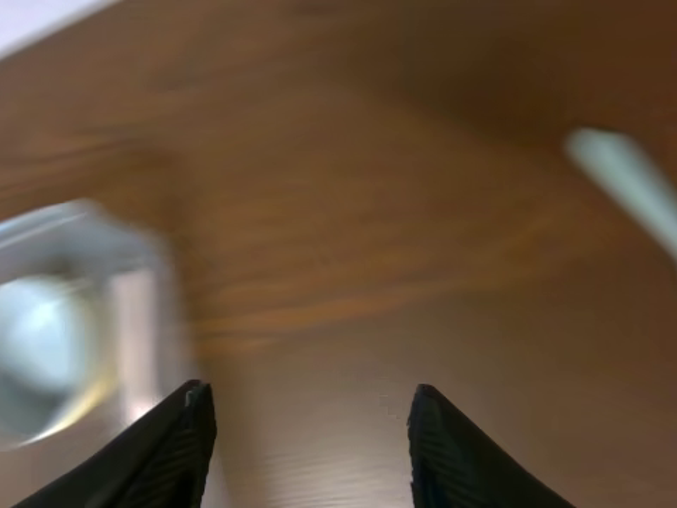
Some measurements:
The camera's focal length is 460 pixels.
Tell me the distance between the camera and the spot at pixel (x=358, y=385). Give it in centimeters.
Roughly 33.2cm from the viewpoint.
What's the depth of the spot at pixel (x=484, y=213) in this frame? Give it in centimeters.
32.6cm, roughly.
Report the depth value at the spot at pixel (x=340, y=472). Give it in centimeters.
Around 32.8cm.
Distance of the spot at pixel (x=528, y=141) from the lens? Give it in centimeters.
Looks like 32.5cm.
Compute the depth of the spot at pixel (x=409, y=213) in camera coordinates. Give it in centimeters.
Around 33.7cm.
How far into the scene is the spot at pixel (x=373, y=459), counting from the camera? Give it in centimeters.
32.5cm, roughly.
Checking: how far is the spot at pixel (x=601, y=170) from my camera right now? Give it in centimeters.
About 31.4cm from the camera.
